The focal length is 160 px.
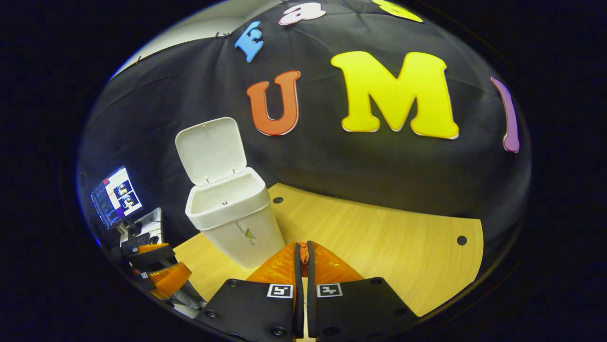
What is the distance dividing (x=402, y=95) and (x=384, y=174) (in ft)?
0.946

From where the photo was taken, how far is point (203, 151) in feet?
1.238

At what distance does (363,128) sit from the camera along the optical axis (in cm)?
41.2

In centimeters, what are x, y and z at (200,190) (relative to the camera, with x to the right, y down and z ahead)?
(-32.3, 5.5, 39.7)

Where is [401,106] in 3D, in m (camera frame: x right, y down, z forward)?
(0.266, -0.210, 0.308)

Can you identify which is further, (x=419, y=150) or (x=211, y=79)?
(x=211, y=79)

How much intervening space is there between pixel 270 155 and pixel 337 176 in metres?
0.342

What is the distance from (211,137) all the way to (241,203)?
259 millimetres

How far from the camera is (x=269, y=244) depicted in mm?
348

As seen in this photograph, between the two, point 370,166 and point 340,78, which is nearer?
point 340,78

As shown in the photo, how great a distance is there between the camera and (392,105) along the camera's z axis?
322mm

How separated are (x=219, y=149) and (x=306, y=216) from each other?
42.9cm

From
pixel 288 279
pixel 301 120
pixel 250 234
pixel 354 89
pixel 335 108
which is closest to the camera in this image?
pixel 288 279

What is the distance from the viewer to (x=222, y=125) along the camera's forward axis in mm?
380

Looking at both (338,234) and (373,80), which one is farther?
(338,234)

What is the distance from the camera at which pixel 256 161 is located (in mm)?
797

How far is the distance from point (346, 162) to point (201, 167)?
1.563 ft

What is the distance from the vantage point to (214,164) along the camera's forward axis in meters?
0.414

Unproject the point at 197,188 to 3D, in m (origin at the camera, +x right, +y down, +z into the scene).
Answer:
(-0.334, 0.048, 0.395)

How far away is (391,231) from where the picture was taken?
1.427 feet

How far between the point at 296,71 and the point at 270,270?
1.990 ft

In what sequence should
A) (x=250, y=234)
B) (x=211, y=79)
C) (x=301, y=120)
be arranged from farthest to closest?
(x=211, y=79) → (x=301, y=120) → (x=250, y=234)

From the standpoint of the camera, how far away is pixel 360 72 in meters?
0.324
